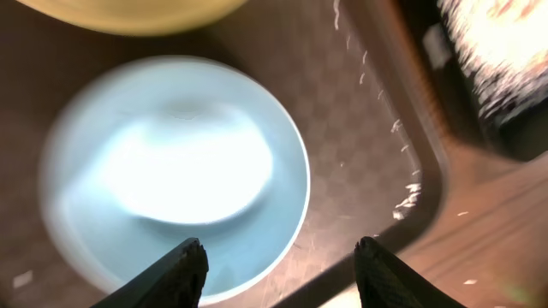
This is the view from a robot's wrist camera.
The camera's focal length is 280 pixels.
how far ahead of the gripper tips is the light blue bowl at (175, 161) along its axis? 83 millimetres.
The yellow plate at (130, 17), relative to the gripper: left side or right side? Left.
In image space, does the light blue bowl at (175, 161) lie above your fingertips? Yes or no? Yes.
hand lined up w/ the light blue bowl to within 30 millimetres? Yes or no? No.
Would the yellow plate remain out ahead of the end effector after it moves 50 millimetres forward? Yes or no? Yes.
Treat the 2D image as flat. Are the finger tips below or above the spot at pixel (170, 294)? Above.
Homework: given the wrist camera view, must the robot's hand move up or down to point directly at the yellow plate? Up.
